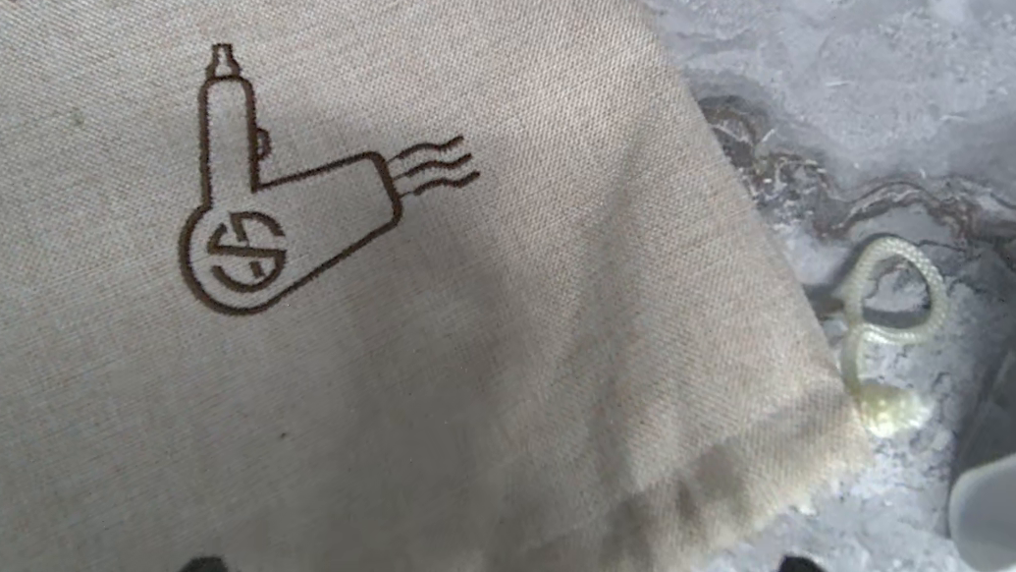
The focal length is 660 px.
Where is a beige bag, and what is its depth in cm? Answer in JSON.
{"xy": [267, 248], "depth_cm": 15.9}
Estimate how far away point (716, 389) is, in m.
0.159
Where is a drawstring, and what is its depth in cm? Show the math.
Position in the image: (895, 412)
Edge pixels: (844, 338), (933, 334)
Size in pixels = sqrt((933 - 844)^2 + (338 - 334)^2) = 89 px
True size: about 2.1 cm
Depth = focal length * true size / size in pixels = 660 * 2.1 / 89 = 15.6 cm
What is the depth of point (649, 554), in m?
0.151
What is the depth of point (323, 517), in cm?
14.7
